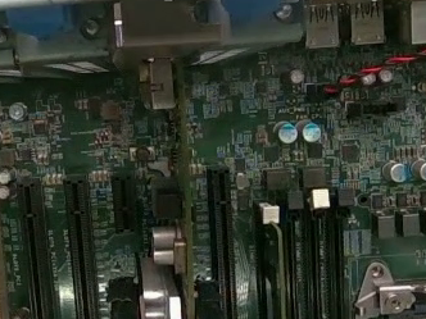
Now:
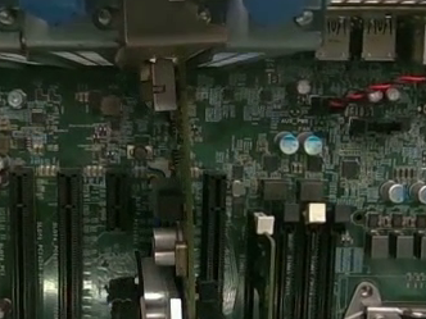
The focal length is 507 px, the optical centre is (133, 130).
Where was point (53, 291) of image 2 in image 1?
[69, 296]
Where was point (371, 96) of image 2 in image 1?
[364, 79]
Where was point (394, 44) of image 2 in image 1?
[383, 26]
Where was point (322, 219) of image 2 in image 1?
[326, 204]
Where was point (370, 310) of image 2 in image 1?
[382, 290]
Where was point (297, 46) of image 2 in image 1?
[281, 39]
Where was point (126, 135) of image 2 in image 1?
[127, 138]
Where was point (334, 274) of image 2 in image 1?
[343, 258]
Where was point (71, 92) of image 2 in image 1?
[70, 101]
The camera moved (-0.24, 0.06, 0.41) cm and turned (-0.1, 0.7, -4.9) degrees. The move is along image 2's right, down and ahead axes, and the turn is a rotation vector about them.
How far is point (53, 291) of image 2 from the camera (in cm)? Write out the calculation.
Same point in image 1: (69, 296)
Lens distortion: small
Corrected for the turn = (69, 296) rotated by (0.1, -0.7, 4.9) degrees = (49, 289)
Disparity in x = 49 - 53 = -4 px, too small to triangulate
Depth by eye ~ 22.0 cm
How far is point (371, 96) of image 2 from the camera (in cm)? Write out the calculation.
Same point in image 1: (364, 79)
Lens distortion: small
Corrected for the turn = (364, 79) rotated by (0.1, -0.7, 4.9) degrees = (360, 98)
Disparity in x = 360 - 371 = -11 px
Pixels from centre = 360 - 133 = 227 px
Depth = (focal length * move right - pixels from centre * move ahead) / disparity = (507 * (-0.24) - 227 * 0.41) / (-11) = (-121.68 - 93.07) / (-11) = -214.75 / (-11) = 19.5 cm
